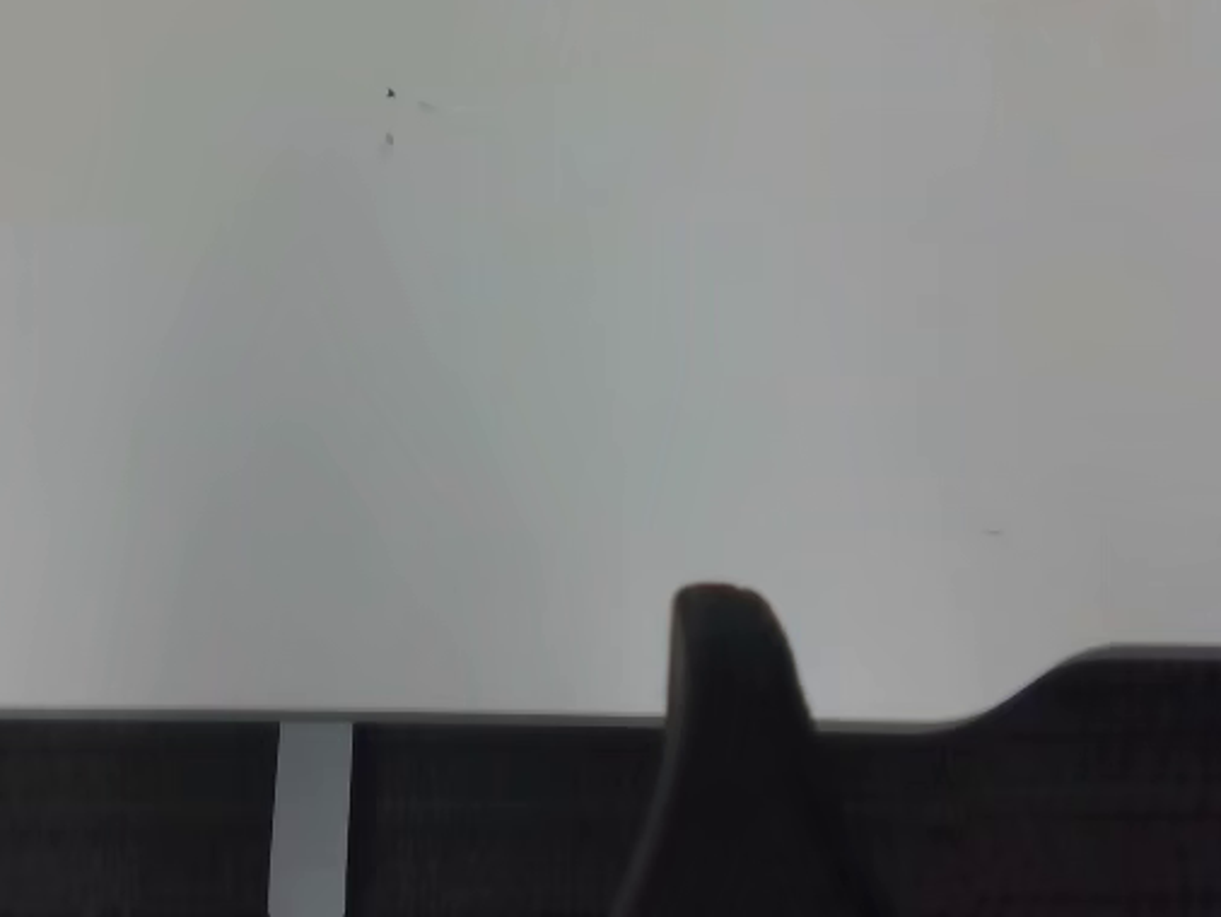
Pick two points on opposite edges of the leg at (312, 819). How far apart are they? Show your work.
True size ≈ 6.1 cm
Edges: (273, 818), (348, 820)
Size in pixels = sqrt((348 - 273)^2 + (820 - 818)^2) = 75 px
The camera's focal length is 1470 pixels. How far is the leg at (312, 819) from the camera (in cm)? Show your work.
Distance from the camera = focal length * true size / size in pixels = 1470 * 6.1 / 75 = 119.6 cm
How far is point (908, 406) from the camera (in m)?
0.511
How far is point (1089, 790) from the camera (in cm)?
122.1
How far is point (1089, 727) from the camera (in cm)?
124.3
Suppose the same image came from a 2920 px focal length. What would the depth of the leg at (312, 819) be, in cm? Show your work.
Distance from the camera = focal length * true size / size in pixels = 2920 * 6.1 / 75 = 237.5 cm
